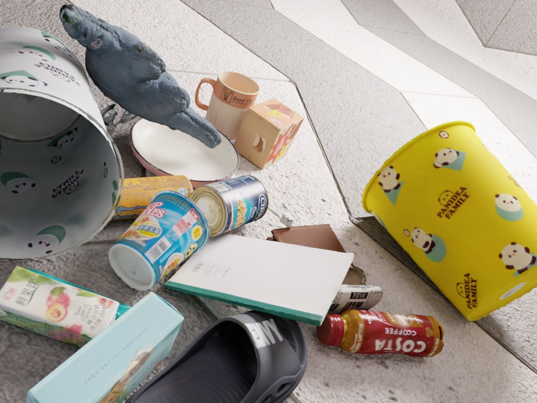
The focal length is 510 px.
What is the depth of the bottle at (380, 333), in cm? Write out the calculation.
Opposite edges: (316, 328), (443, 338)
Actual span ~ 17.1 cm
Apparent span = sqrt((443 - 316)**2 + (338 - 328)**2) = 127 px
Depth = focal length * actual span / apparent span = 510 * 17.1 / 127 = 68.7 cm
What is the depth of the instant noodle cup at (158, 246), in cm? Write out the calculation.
Opposite edges: (114, 272), (197, 206)
Actual span ~ 13.7 cm
Apparent span = sqrt((197 - 114)**2 + (272 - 206)**2) = 106 px
Depth = focal length * actual span / apparent span = 510 * 13.7 / 106 = 65.9 cm
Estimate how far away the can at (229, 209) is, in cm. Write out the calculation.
Opposite edges: (202, 212), (265, 188)
Actual span ~ 10.1 cm
Apparent span = sqrt((265 - 202)**2 + (212 - 188)**2) = 67 px
Depth = focal length * actual span / apparent span = 510 * 10.1 / 67 = 76.9 cm
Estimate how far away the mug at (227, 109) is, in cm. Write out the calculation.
Opposite edges: (249, 77), (219, 131)
Actual span ~ 12.0 cm
Apparent span = sqrt((249 - 219)**2 + (131 - 77)**2) = 62 px
Depth = focal length * actual span / apparent span = 510 * 12.0 / 62 = 98.7 cm
